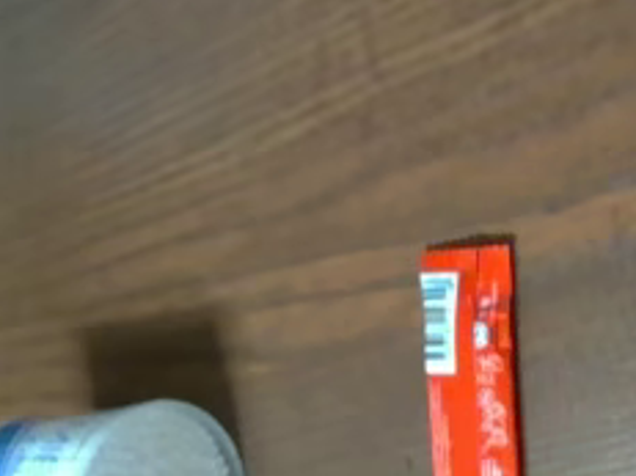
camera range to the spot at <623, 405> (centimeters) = 25.8
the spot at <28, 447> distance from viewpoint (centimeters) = 32.4
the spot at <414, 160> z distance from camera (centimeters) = 30.3
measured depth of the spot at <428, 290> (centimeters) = 29.1
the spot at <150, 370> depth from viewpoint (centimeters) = 37.7
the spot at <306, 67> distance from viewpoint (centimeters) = 33.0
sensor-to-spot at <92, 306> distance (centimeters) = 39.8
